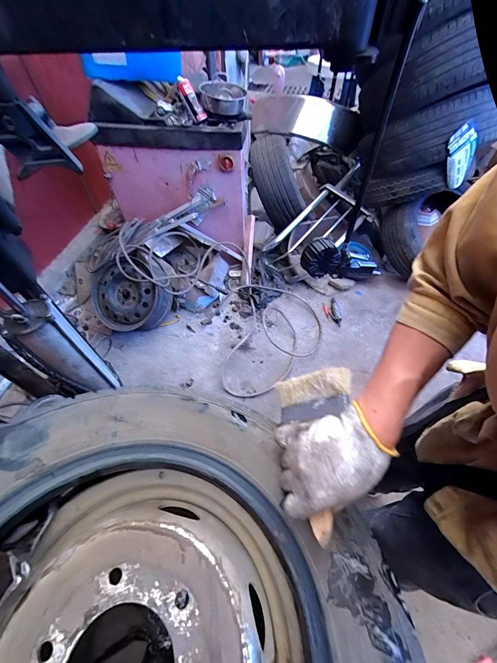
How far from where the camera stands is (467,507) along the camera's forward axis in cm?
39.2

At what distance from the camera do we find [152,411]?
0.40m

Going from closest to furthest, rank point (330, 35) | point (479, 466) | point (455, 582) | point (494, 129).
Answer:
point (330, 35)
point (479, 466)
point (455, 582)
point (494, 129)

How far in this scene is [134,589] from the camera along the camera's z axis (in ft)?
1.02

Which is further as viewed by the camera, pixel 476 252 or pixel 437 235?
pixel 437 235

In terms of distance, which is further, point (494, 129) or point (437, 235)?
point (494, 129)

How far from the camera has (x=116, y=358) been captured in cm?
154.9

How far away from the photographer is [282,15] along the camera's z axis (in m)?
0.31

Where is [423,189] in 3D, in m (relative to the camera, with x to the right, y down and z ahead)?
(0.901, -0.732, 1.457)

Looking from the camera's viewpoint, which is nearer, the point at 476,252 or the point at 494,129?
the point at 476,252

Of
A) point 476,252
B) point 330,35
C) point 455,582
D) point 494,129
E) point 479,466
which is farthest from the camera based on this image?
point 494,129

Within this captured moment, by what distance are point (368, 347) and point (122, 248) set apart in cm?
144.6

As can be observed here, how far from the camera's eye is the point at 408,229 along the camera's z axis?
61.54 inches

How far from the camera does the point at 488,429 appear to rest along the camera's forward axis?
0.36 m

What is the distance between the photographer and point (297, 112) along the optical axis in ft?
5.21

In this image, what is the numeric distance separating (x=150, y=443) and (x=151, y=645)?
32.6cm

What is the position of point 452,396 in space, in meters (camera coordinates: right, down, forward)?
(0.354, 0.113, 0.492)

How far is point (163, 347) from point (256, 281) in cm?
71.0

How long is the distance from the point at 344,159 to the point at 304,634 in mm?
2100

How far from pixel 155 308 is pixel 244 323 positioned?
515 millimetres

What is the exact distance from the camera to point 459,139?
4.123ft

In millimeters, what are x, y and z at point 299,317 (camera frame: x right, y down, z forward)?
(307, -87, 1703)

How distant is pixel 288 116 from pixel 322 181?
0.51m
